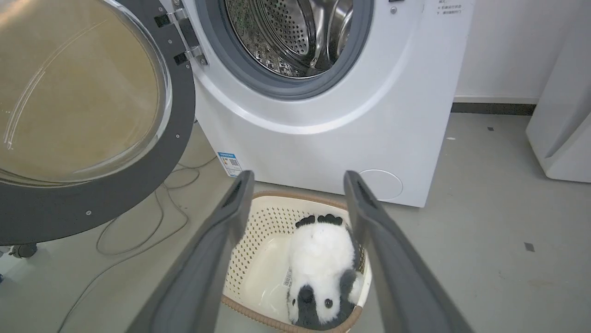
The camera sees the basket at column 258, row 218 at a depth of 55.8 cm.
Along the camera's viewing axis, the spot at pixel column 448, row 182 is 63.8 cm out.
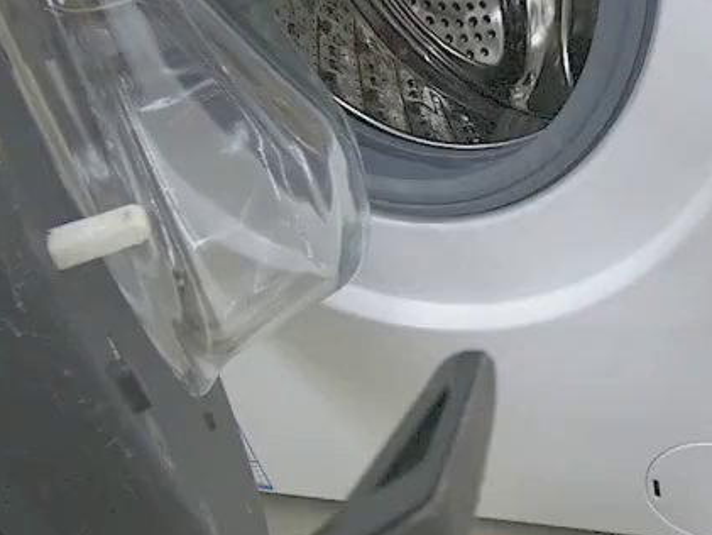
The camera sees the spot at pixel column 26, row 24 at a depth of 24.3 cm.
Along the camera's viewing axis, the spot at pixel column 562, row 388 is 58.2 cm out.
